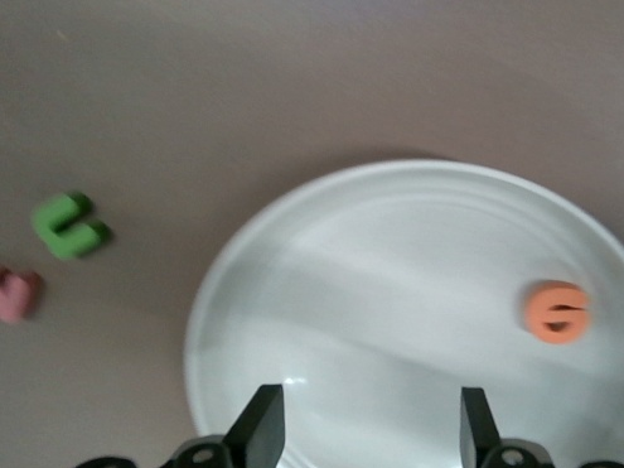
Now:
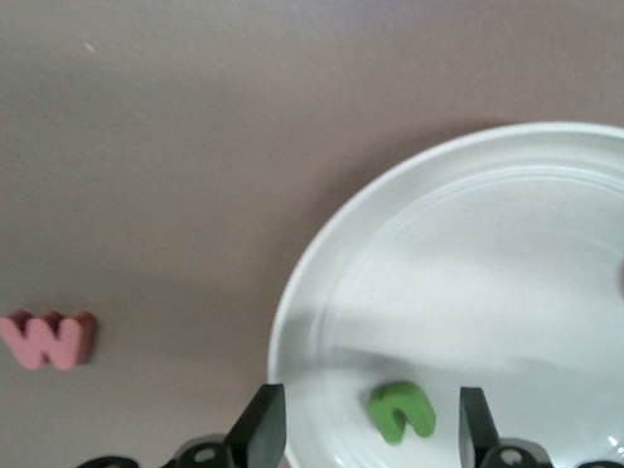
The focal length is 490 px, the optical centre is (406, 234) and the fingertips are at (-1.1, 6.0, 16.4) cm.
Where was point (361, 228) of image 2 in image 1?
[304, 213]
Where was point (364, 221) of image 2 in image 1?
[305, 208]
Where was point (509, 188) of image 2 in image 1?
[431, 209]
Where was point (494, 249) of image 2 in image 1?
[411, 258]
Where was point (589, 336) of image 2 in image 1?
[482, 349]
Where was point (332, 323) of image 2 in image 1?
[261, 289]
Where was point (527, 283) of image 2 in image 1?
[434, 293]
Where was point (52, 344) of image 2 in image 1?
[2, 298]
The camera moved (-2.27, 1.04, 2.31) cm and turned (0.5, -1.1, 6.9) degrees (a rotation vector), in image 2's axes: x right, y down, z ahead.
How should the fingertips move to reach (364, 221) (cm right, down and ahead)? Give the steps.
Match in image 1: (305, 208)
Lens distortion: small
Corrected for the turn = (305, 208) rotated by (-0.5, 1.1, -6.9) degrees = (313, 224)
Disparity in x = 313 - 364 = -51 px
Pixels from centre = 313 - 406 = -93 px
Depth = (focal length * move right - pixels from centre * move ahead) / disparity = (490 * (-2.27) - (-93) * 2.31) / (-51) = (-1112.3 - (-214.83)) / (-51) = -897.47 / (-51) = 17.6 cm
Right of the camera = (x - centre x) * depth / focal length = (364 - 406) * 17.6 / 490 = -1.5 cm
Down from the camera = (y - centre y) * depth / focal length = (221 - 234) * 17.6 / 490 = -0.5 cm
From the fingertips = (right, down, depth) - fingertips = (-1.5, -0.5, 17.6) - (-1.1, 6.0, 16.4) = (-0.4, -6.5, 1.2) cm
Between the fingers? no
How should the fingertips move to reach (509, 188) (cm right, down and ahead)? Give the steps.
Match in image 1: (431, 209)
Lens distortion: small
Corrected for the turn = (431, 209) rotated by (-0.5, 1.1, -6.9) degrees = (437, 210)
Disparity in x = 437 - 509 = -72 px
Pixels from centre = 437 - 406 = 31 px
Depth = (focal length * move right - pixels from centre * move ahead) / disparity = (490 * (-2.27) - 31 * 2.31) / (-72) = (-1112.3 - 71.61) / (-72) = -1183.91 / (-72) = 16.4 cm
Right of the camera = (x - centre x) * depth / focal length = (509 - 406) * 16.4 / 490 = 3.4 cm
Down from the camera = (y - centre y) * depth / focal length = (188 - 234) * 16.4 / 490 = -1.5 cm
From the fingertips = (right, down, depth) - fingertips = (3.4, -1.5, 16.4) - (-1.1, 6.0, 16.4) = (4.5, -7.5, 0.0) cm
Between the fingers? no
